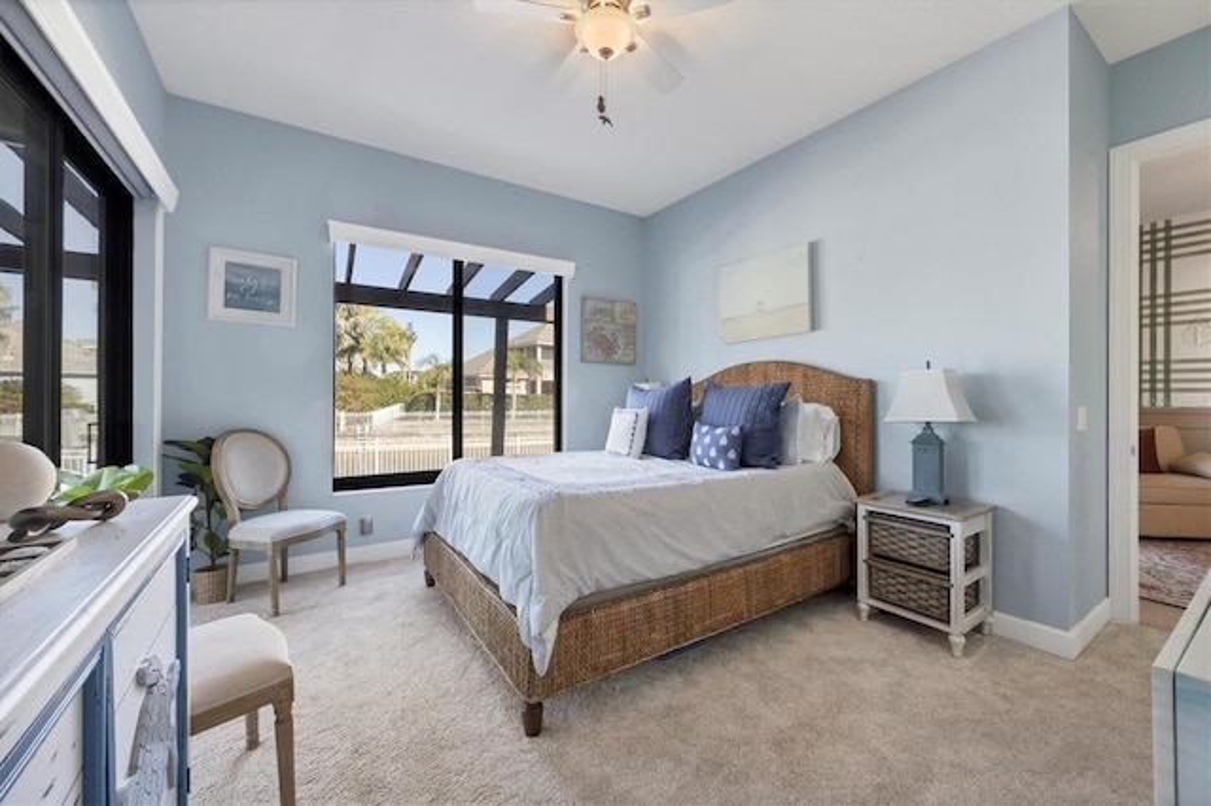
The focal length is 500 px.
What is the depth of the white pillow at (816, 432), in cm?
288.9
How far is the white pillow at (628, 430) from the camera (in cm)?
326.8
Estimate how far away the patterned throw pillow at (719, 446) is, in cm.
274.4
